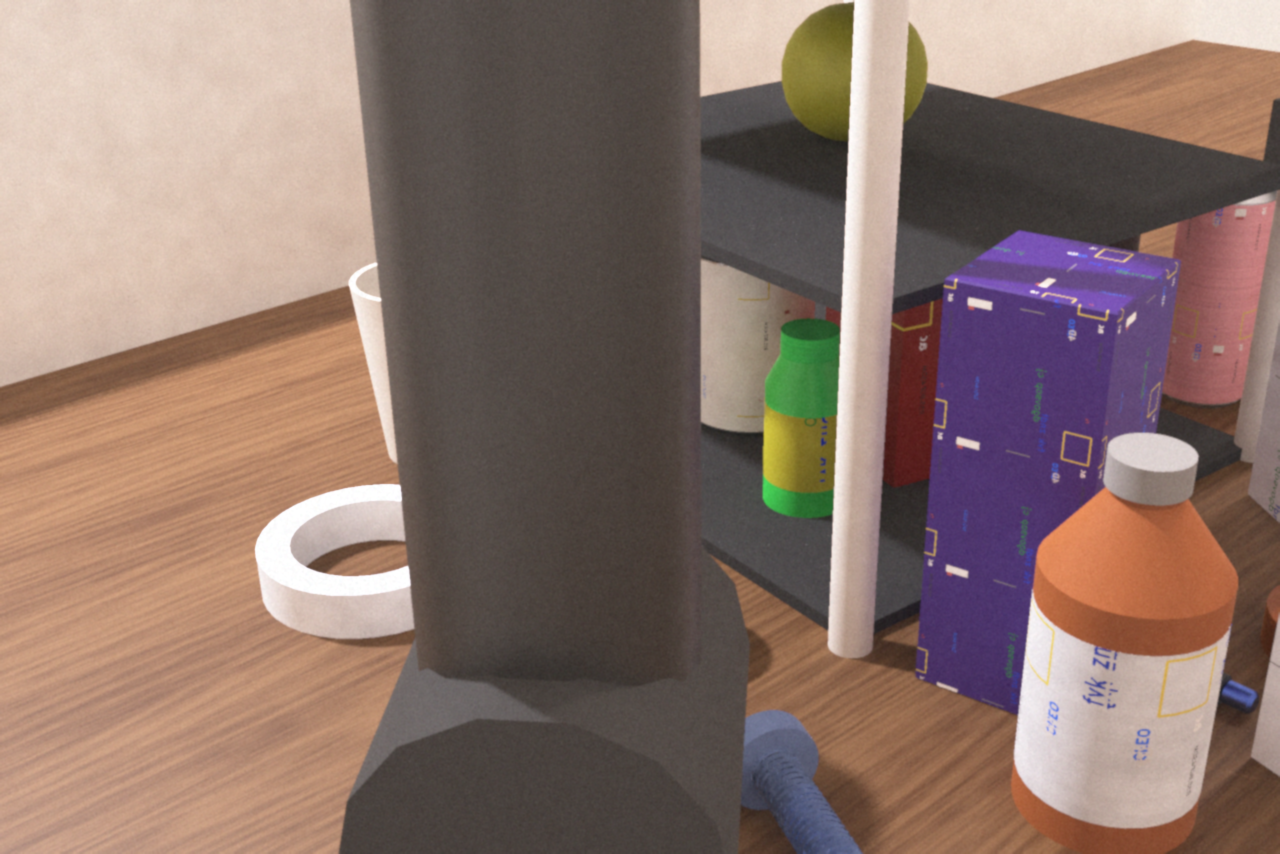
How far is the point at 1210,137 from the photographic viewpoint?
4.762 ft

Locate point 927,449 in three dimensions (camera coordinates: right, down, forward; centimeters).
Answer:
(15.5, 1.2, 79.6)

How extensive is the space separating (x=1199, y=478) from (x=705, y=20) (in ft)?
2.166

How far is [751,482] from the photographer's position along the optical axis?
807 mm

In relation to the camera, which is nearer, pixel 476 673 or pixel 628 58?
pixel 628 58

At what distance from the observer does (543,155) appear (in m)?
0.297

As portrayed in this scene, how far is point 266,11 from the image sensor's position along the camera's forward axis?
1.008 m

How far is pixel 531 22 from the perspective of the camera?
0.285 metres

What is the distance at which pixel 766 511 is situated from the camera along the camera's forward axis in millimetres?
777

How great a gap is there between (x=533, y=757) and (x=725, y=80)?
1064mm

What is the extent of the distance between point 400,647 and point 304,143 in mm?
502

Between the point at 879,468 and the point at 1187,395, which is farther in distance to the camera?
the point at 1187,395

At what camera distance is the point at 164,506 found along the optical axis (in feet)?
2.660

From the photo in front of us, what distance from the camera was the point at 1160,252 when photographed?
1.151 m

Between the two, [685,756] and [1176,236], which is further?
[1176,236]

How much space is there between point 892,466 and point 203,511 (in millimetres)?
375

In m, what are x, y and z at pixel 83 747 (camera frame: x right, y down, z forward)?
(-0.234, 0.135, 0.621)
